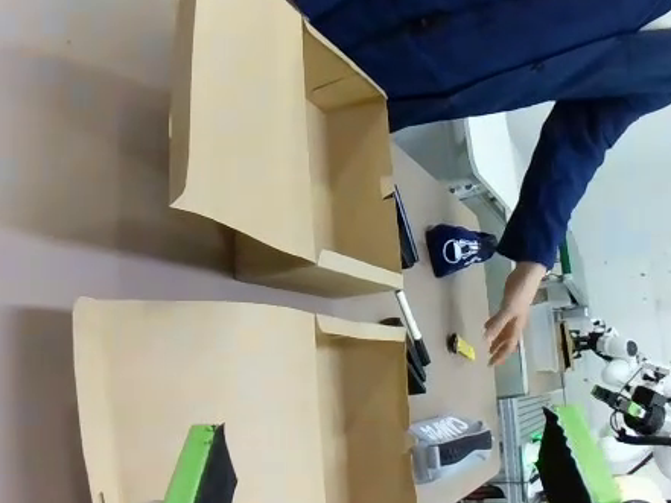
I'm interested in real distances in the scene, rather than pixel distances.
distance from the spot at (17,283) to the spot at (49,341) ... 1.7 inches
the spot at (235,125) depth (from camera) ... 13.7 inches
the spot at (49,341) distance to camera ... 12.4 inches
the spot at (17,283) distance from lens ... 11.9 inches
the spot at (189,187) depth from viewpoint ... 11.3 inches
